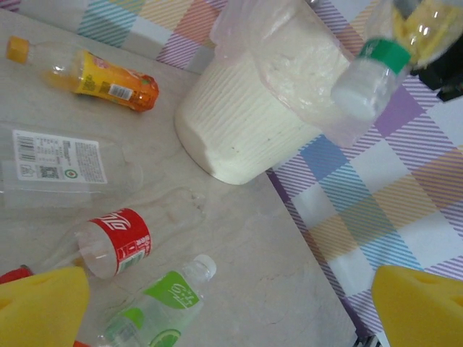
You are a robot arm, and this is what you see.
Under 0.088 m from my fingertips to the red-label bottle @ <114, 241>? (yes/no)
no

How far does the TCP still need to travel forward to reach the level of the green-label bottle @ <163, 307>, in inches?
4.7 in

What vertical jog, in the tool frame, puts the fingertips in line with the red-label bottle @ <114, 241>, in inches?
4.1 in down

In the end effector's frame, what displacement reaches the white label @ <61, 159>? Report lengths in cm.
17.4 cm left; 4.3 cm down; 20.5 cm forward

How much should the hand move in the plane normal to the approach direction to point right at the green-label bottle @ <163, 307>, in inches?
2.4 in left; 6.3 in down

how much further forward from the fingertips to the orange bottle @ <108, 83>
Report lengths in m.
0.370 m

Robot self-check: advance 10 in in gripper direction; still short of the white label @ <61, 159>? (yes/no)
no

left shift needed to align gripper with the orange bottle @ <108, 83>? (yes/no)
yes

